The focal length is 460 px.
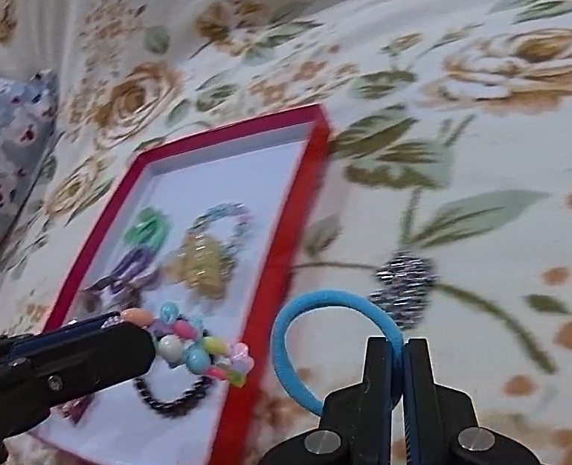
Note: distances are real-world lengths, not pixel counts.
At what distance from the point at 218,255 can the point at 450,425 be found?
23.9cm

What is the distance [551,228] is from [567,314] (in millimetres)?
51

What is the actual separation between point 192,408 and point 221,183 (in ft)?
0.653

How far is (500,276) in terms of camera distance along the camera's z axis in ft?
0.667

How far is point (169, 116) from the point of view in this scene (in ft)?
1.942

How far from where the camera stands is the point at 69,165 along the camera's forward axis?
70.4cm

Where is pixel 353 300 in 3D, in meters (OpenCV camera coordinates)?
(0.019, 0.019, 0.128)

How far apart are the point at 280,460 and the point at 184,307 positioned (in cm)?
24.9

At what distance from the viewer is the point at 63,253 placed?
1.709 ft

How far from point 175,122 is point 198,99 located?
0.043m

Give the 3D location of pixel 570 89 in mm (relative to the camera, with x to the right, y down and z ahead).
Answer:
(184, -97, 250)

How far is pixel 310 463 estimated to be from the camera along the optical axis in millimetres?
73

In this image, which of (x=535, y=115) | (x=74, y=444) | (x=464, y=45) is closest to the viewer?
(x=535, y=115)

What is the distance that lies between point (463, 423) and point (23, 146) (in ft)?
2.780

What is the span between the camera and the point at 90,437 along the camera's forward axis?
0.914 ft

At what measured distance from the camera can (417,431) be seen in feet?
0.266

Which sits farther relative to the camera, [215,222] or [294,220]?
[215,222]

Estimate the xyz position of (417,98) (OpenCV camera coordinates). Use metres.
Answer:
(0.099, -0.104, 0.332)

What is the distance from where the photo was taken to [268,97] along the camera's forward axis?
0.476m

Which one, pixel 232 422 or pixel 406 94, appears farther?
pixel 406 94

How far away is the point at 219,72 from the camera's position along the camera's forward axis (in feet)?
1.884

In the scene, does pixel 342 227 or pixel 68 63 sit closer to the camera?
pixel 342 227

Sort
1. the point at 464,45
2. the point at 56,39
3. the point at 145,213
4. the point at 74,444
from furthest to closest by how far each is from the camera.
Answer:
1. the point at 56,39
2. the point at 145,213
3. the point at 464,45
4. the point at 74,444
